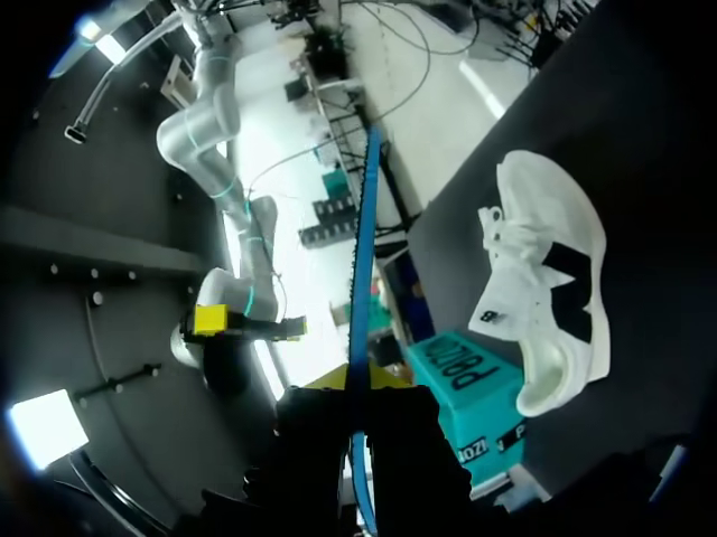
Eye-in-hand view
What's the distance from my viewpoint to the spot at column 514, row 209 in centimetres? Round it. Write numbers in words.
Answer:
twenty centimetres
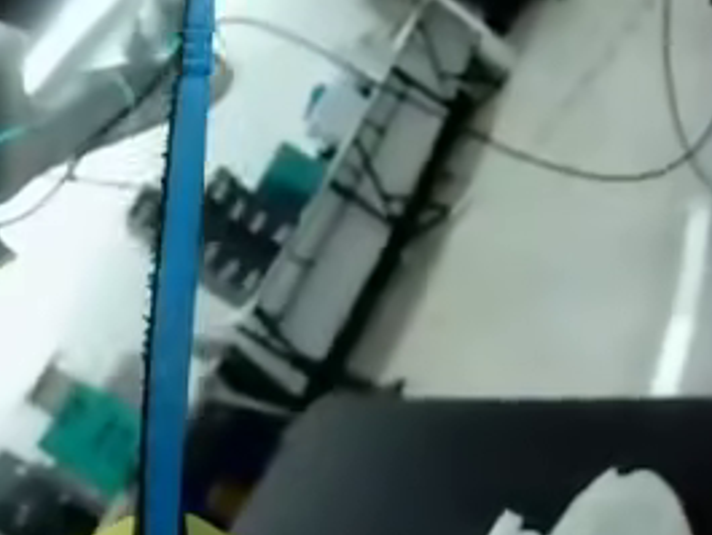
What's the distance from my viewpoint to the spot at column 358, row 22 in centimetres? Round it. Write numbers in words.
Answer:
three hundred eighty-three centimetres
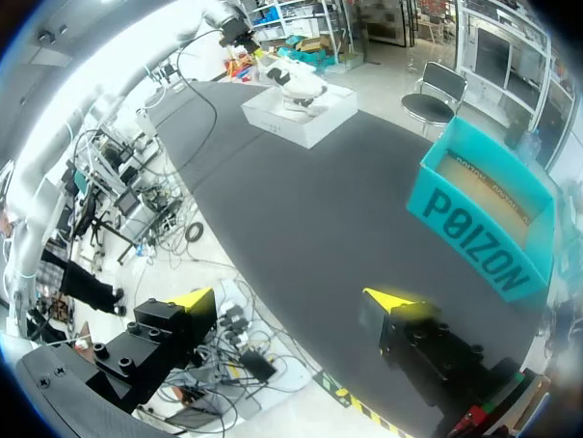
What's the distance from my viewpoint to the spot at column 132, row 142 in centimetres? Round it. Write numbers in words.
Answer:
three hundred one centimetres
